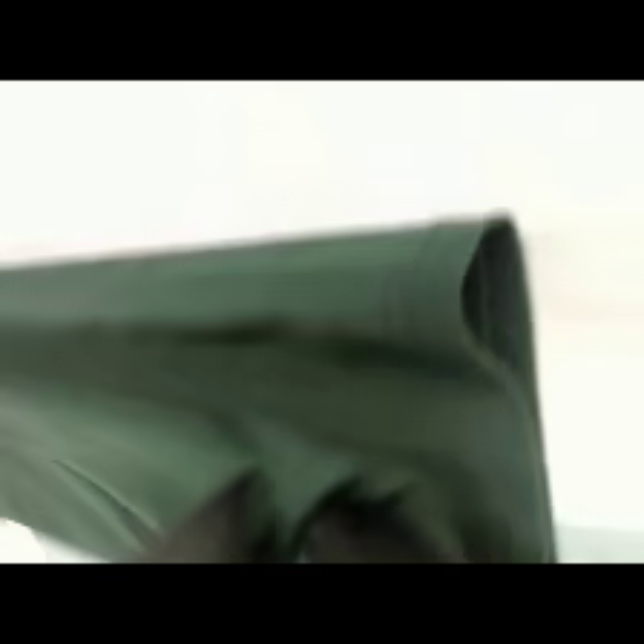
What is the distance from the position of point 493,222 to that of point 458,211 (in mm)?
11

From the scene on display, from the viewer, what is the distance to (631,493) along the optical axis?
18.9 centimetres

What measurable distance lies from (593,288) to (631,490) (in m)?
0.059

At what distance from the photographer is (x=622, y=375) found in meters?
0.183

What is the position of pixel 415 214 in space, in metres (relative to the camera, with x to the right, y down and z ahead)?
(0.040, -0.043, 0.195)

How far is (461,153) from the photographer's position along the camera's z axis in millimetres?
181

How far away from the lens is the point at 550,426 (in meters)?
0.193

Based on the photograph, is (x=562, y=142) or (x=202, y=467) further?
(x=202, y=467)

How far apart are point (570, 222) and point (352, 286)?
0.060 metres

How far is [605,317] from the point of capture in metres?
0.180

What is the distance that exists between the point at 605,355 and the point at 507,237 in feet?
0.141

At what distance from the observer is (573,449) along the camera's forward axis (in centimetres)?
19.4

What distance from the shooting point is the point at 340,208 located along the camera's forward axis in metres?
0.212

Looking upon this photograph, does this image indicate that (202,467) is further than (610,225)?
Yes

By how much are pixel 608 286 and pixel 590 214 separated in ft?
0.070

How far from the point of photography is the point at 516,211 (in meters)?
0.178

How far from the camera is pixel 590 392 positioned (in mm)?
185

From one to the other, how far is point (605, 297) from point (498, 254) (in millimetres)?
31

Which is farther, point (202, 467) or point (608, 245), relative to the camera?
point (202, 467)

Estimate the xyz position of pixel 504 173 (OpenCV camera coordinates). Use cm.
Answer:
(6.0, -4.9, 17.6)

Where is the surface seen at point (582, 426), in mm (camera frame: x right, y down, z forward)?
(87, 20, 190)
